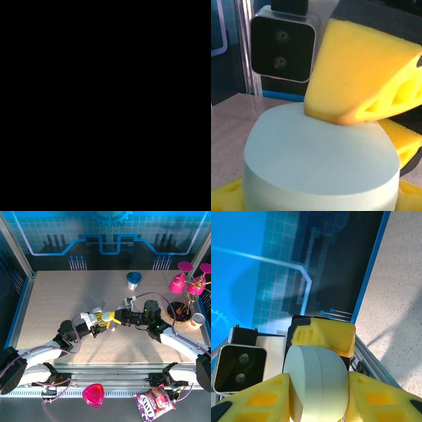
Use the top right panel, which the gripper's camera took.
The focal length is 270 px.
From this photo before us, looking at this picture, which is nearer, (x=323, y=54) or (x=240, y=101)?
(x=323, y=54)

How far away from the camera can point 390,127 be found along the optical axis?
0.134 m

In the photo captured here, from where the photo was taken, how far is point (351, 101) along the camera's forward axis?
8.1 cm

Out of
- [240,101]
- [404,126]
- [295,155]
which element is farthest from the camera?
[240,101]

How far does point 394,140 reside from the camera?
0.408 ft

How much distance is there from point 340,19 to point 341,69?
19 millimetres

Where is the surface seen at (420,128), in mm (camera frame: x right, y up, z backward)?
(52, -11, -137)

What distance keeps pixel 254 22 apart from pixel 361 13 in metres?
0.088

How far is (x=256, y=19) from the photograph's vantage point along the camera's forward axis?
164 millimetres

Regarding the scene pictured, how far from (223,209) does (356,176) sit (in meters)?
0.034

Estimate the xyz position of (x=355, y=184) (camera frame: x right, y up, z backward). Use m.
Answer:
(0.008, -0.017, -0.059)

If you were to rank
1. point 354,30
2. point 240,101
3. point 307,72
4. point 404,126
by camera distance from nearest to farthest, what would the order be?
point 354,30 → point 404,126 → point 307,72 → point 240,101

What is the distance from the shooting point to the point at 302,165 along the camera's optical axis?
64 mm

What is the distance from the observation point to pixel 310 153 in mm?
68

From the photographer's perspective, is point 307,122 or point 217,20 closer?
point 307,122

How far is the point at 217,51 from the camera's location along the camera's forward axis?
2.544 feet

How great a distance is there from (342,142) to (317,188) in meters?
0.019

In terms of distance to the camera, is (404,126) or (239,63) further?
(239,63)

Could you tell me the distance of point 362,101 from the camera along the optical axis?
0.264ft

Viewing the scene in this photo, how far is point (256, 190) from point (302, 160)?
0.040 feet

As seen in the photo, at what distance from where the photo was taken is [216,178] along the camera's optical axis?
0.486 m

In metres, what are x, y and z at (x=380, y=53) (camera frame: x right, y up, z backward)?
(0.020, 0.016, -0.083)

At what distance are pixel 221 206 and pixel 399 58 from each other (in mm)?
63
